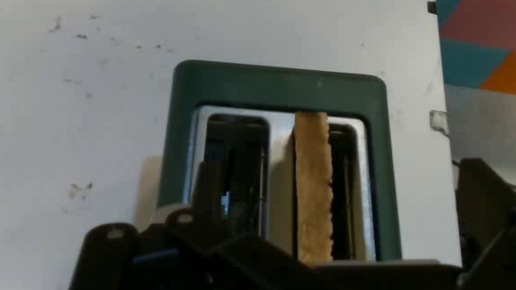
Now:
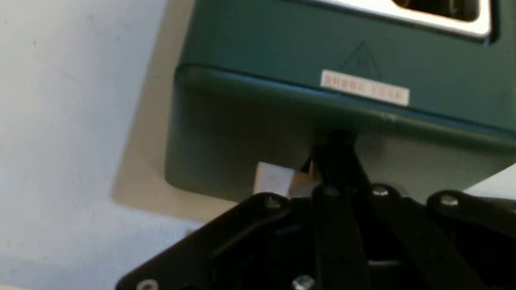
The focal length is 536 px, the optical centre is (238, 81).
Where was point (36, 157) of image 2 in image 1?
out of view
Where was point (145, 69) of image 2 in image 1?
out of view
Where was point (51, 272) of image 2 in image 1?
out of view
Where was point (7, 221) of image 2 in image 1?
out of view
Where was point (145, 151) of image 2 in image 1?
out of view
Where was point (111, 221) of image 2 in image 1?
out of view
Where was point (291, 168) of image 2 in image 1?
out of view
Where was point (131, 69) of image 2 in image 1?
out of view
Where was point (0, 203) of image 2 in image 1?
out of view
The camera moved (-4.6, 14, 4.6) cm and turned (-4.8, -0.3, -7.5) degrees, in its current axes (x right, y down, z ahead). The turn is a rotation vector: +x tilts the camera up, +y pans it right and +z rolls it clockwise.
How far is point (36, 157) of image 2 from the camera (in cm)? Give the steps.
In image 1: out of view, so can't triangulate
Depth: about 30.9 cm
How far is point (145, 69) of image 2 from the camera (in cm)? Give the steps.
In image 1: out of view, so can't triangulate
Depth: about 34.2 cm
